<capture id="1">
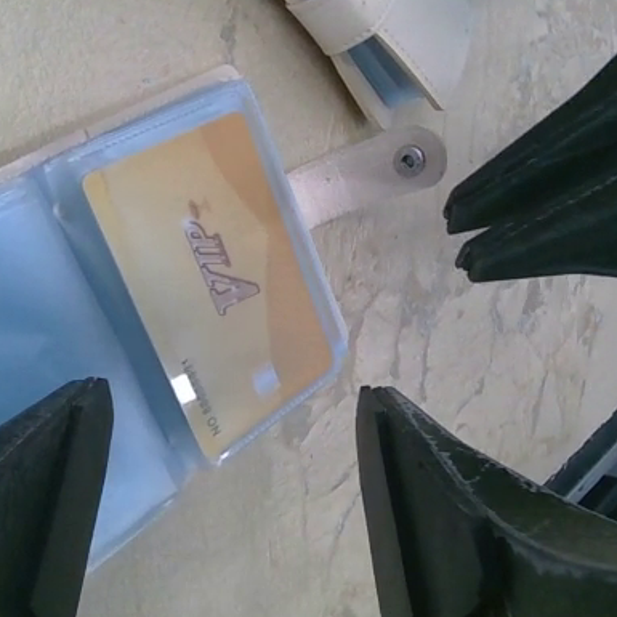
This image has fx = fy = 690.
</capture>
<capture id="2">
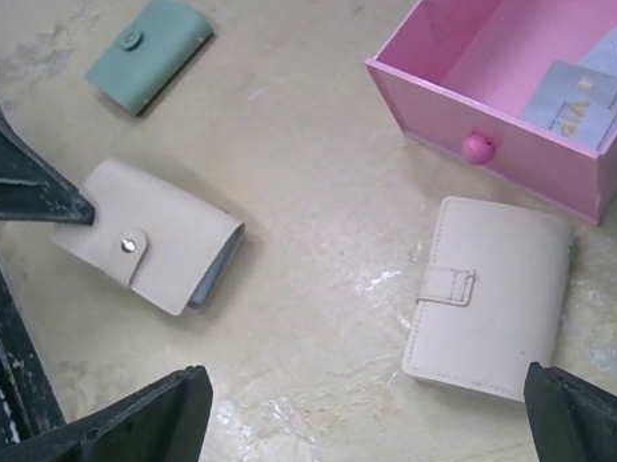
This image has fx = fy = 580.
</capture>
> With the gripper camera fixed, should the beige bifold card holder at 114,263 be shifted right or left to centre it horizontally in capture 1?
right
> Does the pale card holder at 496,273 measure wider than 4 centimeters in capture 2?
yes
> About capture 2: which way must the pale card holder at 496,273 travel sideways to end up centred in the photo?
left
